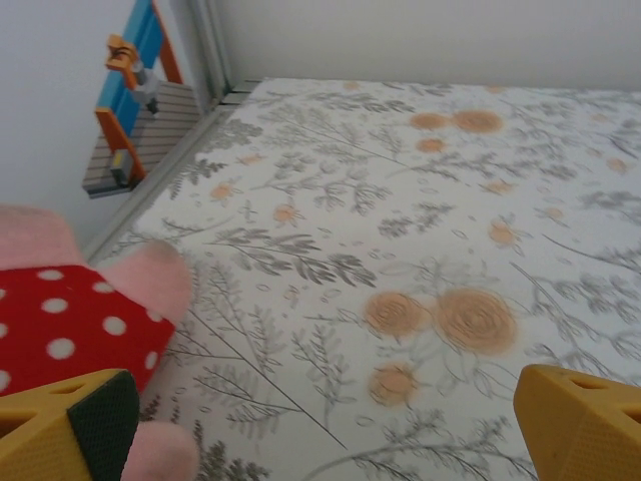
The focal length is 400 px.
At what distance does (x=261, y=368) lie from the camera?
19.1 cm

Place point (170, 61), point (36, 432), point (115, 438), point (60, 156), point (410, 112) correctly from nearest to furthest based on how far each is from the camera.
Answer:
point (36, 432)
point (115, 438)
point (60, 156)
point (410, 112)
point (170, 61)

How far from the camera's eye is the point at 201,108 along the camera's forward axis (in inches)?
18.79

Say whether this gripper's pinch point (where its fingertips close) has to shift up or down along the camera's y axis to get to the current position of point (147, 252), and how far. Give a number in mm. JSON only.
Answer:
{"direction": "up", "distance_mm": 30}

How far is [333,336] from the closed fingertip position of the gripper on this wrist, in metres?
0.108

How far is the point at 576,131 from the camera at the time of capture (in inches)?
12.16

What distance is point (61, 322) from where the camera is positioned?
0.482 ft

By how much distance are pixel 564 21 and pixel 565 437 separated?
433 millimetres

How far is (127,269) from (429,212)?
0.595 ft

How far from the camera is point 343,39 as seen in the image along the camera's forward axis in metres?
0.447

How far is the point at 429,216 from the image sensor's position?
256 millimetres

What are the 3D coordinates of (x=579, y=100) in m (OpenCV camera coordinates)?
(0.231, -0.123, 0.343)

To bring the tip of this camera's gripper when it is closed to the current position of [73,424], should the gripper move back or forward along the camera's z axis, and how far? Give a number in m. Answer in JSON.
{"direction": "back", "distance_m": 0.021}

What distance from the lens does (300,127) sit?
353 mm

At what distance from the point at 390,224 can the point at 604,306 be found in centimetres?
12.1

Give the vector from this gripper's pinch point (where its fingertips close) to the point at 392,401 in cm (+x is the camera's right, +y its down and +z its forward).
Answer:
(3.2, 3.6, 8.1)

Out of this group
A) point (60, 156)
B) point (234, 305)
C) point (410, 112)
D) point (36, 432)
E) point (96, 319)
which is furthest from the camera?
point (410, 112)

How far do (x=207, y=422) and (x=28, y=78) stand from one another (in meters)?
0.274

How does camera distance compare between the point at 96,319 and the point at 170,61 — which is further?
the point at 170,61

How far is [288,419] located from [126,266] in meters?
0.099

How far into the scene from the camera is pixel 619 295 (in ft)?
0.661

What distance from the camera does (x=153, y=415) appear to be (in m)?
0.179

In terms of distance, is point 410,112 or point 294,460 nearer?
point 294,460

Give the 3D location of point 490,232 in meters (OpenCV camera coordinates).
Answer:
(0.107, -0.005, 0.241)

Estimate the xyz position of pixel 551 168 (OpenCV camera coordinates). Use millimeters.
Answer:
(168, -51, 279)

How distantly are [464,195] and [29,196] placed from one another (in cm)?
31.6

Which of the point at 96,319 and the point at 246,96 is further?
the point at 246,96
